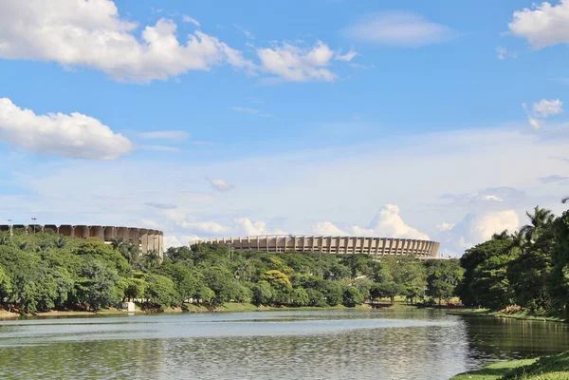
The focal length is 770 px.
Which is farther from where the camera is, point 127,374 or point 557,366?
point 127,374

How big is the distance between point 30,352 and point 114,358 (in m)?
9.31

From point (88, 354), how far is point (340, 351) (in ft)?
74.6

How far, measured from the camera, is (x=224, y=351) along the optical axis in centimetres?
7162

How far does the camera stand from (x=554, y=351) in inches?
2479

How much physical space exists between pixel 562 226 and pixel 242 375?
30505 mm

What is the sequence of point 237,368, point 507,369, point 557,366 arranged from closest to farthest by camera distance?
point 557,366 → point 507,369 → point 237,368

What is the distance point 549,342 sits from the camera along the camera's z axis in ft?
241

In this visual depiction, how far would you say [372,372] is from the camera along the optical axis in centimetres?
5362

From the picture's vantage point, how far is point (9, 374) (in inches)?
2080

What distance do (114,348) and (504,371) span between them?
4177 cm

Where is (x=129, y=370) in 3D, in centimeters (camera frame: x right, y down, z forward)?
(-1132, 1319, 5597)

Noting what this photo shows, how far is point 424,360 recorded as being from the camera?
6166cm

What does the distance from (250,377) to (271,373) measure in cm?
234

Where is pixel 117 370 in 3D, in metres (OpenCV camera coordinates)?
(-12.32, 13.23, 56.41)

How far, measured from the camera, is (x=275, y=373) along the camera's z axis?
176 ft

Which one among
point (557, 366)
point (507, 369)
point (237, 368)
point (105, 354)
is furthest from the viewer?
point (105, 354)

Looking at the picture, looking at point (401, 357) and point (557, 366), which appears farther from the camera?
point (401, 357)

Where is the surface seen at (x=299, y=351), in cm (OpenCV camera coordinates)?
(138, 1509, 7194)

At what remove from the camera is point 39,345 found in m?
77.4

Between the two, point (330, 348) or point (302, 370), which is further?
point (330, 348)

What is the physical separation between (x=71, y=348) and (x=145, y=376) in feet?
82.8

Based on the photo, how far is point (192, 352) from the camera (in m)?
70.9
